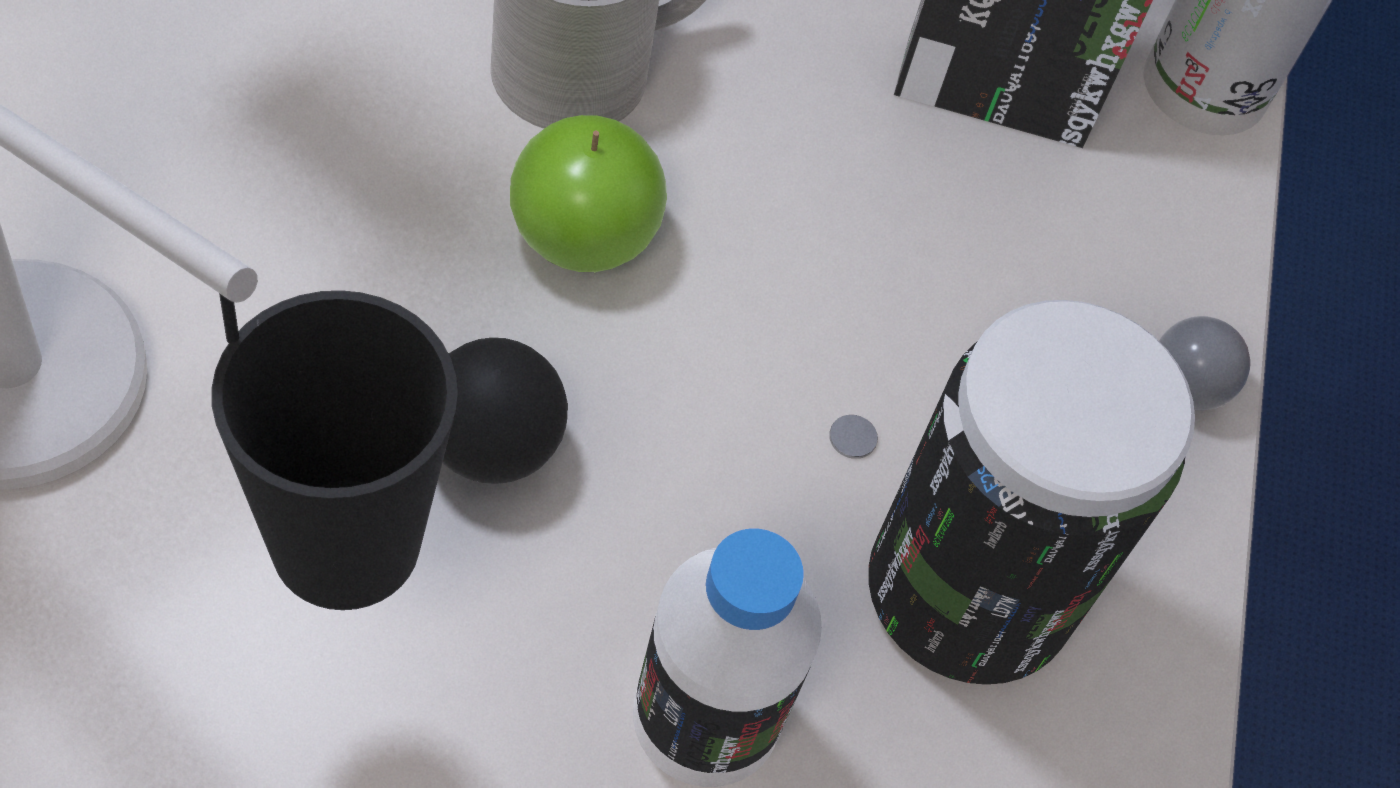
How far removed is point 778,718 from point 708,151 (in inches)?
11.63

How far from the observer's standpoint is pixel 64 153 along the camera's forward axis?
544 mm

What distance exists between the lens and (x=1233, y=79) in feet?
2.84

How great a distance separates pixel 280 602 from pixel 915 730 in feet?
0.80

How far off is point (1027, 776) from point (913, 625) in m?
0.07

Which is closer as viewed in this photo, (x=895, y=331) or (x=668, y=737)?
(x=668, y=737)

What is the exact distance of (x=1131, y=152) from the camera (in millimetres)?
886

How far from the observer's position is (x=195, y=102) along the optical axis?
832 mm

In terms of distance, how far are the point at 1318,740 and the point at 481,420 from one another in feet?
4.06

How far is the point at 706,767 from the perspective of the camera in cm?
68.3

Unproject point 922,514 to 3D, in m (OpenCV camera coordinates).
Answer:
(0.078, 0.042, 0.671)

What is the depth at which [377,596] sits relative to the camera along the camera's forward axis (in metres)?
0.60

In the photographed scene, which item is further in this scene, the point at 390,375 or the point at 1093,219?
the point at 1093,219

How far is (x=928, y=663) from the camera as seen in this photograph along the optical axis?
0.73 meters

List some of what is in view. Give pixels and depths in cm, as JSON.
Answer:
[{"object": "bottle", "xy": [726, 659], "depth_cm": 62.0}, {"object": "coin", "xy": [853, 436], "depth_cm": 78.4}]

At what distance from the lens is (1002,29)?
0.83 meters

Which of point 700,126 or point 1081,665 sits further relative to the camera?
point 700,126

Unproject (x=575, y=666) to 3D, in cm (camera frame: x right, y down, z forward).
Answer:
(-4.7, 10.3, 71.8)
